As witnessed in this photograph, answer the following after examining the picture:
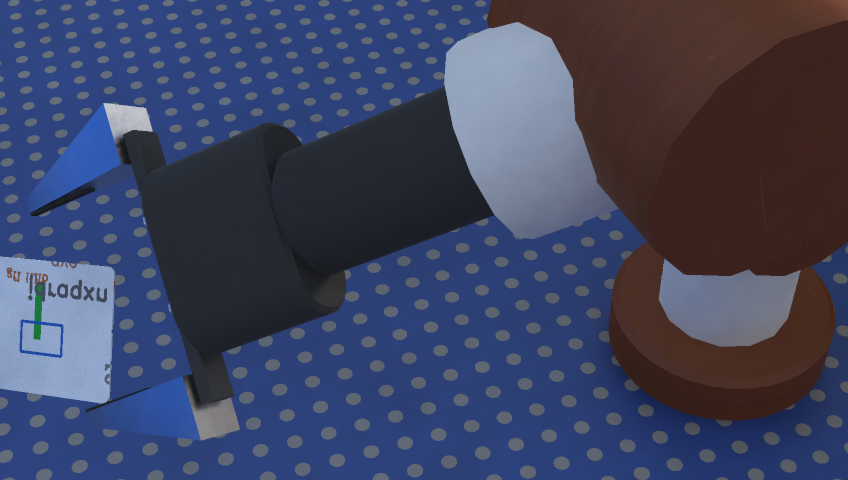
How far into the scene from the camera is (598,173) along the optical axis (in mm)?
409

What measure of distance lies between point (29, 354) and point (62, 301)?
28 millimetres

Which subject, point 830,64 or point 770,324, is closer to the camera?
point 830,64

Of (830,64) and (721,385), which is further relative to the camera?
(721,385)

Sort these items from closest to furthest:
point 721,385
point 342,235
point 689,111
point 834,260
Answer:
point 689,111 → point 342,235 → point 721,385 → point 834,260

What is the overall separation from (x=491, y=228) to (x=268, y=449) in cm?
21.0

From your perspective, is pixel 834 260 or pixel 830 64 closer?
pixel 830 64

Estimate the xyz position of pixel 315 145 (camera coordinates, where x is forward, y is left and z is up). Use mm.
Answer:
(465, 38, 33)

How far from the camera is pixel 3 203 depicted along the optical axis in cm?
85.4

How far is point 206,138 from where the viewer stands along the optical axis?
897 mm

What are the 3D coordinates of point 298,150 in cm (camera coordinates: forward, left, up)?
(46.9, 4.5, 3.2)

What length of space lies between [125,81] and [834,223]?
52.2cm

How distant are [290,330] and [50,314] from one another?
0.831 ft

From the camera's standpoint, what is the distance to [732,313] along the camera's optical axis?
693mm

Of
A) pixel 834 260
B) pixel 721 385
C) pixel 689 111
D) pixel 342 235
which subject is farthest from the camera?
pixel 834 260

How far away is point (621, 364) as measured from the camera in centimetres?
74.2

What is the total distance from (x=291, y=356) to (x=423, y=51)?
29.9cm

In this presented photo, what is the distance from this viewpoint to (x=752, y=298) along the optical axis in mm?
685

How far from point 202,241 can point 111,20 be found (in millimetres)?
567

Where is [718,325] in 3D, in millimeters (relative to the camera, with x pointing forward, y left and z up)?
(702, -156, -45)

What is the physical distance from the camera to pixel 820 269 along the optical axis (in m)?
0.800

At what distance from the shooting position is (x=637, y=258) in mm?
760

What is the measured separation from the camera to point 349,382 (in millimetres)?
744
